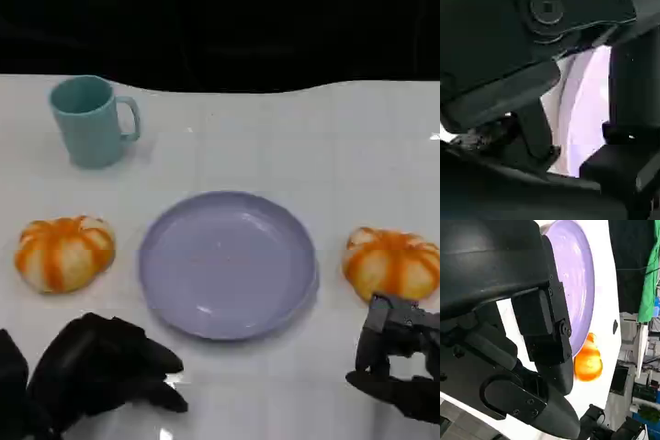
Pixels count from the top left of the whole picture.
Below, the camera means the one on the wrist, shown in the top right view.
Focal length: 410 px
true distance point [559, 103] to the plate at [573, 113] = 15 millimetres
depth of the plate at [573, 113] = 278 millimetres
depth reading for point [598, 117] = 330 millimetres
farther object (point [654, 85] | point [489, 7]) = point [654, 85]
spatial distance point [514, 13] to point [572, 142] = 244 millimetres
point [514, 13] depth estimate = 77 millimetres
